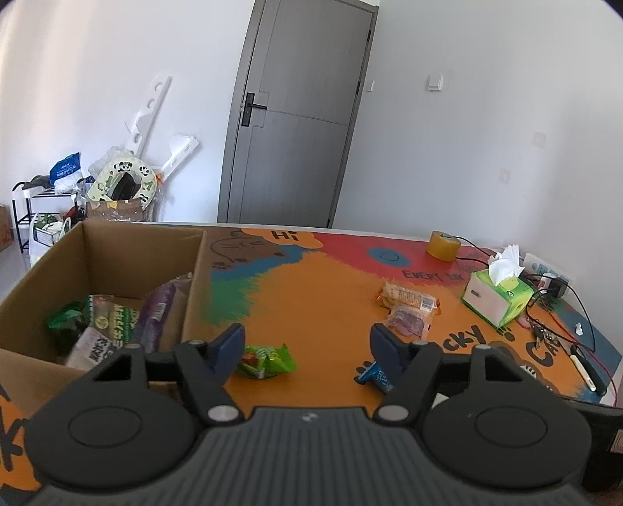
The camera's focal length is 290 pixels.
What distance is pixel (116, 116) from the camera at (m)? Number only.
1.377
whether pixel (440, 131) is farther from the viewer than pixel (323, 81)
(Y/N)
N
From this vantage point, how far off is pixel (507, 195) (m)? Number only.
0.819
How long would a straight line from pixel (507, 195) to pixel (227, 297) be (m)? Number only.
0.956
What's the front-to-back distance from pixel (445, 225) to pixel (236, 141), relative to the camera (m)? Number only.
0.605
